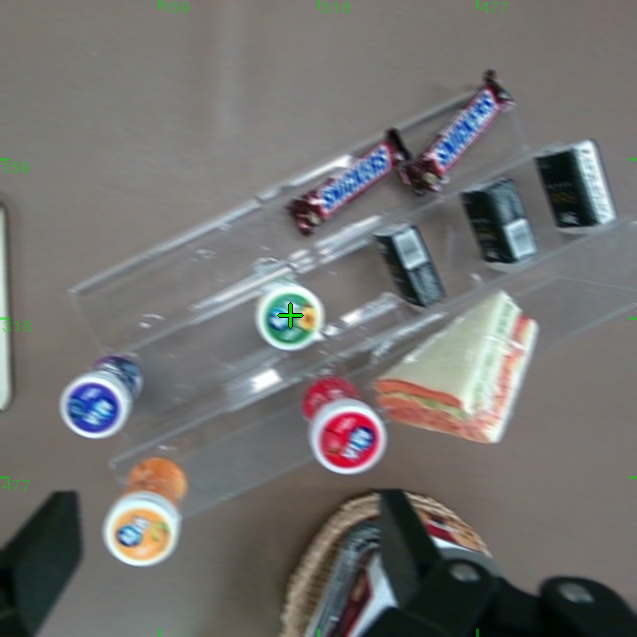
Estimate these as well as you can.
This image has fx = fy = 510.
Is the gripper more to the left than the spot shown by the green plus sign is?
yep
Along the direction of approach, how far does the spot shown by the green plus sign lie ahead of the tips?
27.9 cm more.
